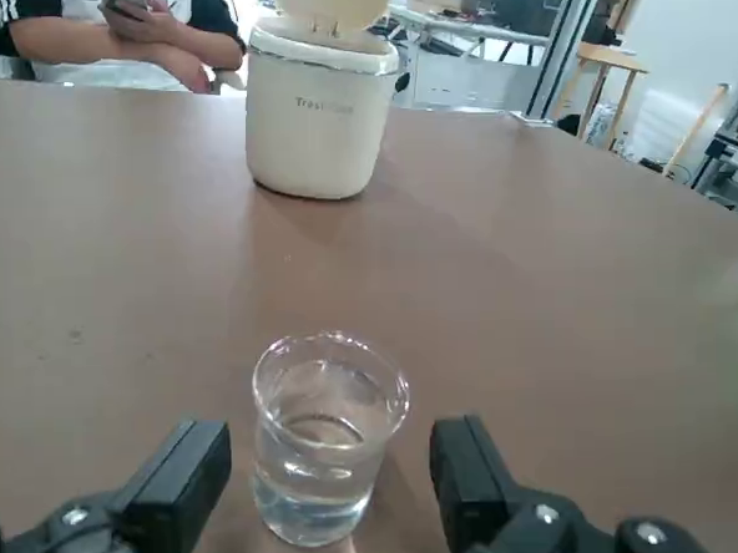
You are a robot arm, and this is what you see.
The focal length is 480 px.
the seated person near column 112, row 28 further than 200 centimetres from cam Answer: no
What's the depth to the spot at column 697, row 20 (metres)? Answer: 3.485 metres
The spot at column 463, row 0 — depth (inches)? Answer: 94.3 inches
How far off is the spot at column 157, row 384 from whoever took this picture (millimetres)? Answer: 253 millimetres
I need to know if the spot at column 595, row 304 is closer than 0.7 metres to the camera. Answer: yes
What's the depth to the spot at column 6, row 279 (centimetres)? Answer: 29.6 centimetres
